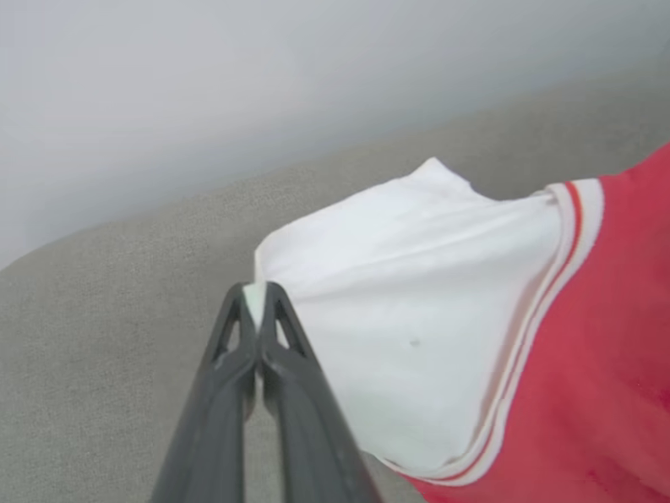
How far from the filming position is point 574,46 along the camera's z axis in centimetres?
54.5

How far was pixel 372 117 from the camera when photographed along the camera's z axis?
0.571 metres

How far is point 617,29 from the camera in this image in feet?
1.759

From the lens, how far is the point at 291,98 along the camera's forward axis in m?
0.505

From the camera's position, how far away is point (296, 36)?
0.436 metres

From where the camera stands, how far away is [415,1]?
43.9cm

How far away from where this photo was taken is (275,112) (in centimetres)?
51.1

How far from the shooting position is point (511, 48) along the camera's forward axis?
52.5 centimetres

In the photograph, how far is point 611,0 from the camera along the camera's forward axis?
19.51 inches
